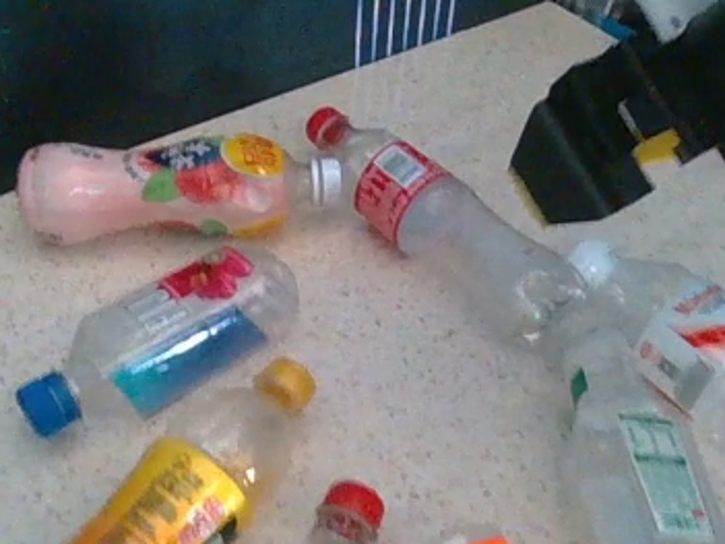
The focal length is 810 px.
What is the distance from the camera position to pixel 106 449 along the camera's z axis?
1.437 feet

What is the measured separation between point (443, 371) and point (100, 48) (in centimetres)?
32.5

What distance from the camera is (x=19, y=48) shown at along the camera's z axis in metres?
0.528

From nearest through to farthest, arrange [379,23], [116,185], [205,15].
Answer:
[116,185] < [205,15] < [379,23]

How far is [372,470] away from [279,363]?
79 millimetres

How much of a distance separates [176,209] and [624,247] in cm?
31.7

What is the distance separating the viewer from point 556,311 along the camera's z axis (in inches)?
19.14

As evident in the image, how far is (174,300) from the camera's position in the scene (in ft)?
1.450

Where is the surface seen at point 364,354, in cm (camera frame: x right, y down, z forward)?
(0.1, 5.2, 49.8)

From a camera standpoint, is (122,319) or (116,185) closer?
(122,319)

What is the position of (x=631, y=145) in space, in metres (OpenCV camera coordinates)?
(0.116, -0.054, 0.351)

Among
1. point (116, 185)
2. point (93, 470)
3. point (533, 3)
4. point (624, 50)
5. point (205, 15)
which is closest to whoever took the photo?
point (624, 50)

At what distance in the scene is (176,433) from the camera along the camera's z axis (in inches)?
15.00

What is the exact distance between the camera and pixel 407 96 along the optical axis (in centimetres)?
70.5

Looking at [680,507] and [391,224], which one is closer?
[680,507]

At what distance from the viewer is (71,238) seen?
1.734 feet

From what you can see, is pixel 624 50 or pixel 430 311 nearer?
pixel 624 50

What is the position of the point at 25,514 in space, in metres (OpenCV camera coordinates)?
(-0.174, 0.125, 0.408)

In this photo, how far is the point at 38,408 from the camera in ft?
1.337

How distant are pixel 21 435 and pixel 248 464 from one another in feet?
0.487

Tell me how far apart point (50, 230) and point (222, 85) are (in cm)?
20.1

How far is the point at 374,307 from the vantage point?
0.527 meters

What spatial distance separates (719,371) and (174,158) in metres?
0.351
